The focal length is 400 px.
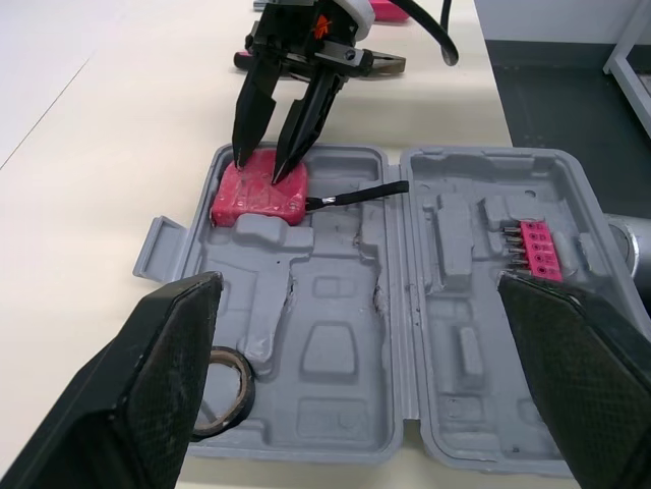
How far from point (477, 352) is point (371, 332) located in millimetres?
54

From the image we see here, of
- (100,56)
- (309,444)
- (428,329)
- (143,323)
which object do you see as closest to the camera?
(143,323)

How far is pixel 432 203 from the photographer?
257 mm

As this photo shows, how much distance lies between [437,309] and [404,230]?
49mm

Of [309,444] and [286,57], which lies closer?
[309,444]

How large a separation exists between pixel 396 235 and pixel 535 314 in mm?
152

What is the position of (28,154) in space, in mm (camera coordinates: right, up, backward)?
(-236, 72, -315)

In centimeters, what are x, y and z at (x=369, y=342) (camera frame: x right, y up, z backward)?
(2.3, -5.2, -21.3)

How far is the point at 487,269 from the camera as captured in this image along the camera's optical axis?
23.7 centimetres

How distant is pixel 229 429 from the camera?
180 mm

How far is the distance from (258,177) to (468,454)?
0.19 meters

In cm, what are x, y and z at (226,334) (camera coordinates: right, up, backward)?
(-5.3, -4.7, -21.3)

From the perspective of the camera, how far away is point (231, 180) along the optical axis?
259 millimetres

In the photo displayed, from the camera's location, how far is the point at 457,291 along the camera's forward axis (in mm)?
227

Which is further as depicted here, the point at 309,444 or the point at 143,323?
the point at 309,444

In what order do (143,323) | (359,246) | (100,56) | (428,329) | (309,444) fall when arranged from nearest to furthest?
(143,323) → (309,444) → (428,329) → (359,246) → (100,56)

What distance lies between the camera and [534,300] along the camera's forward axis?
84 millimetres

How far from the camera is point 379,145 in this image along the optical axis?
312 mm

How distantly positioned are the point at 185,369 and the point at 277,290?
14.5 cm

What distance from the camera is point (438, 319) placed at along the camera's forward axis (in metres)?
0.22

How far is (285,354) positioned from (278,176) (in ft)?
0.36

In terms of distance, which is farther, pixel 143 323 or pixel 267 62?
pixel 267 62

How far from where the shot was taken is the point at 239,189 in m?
0.25
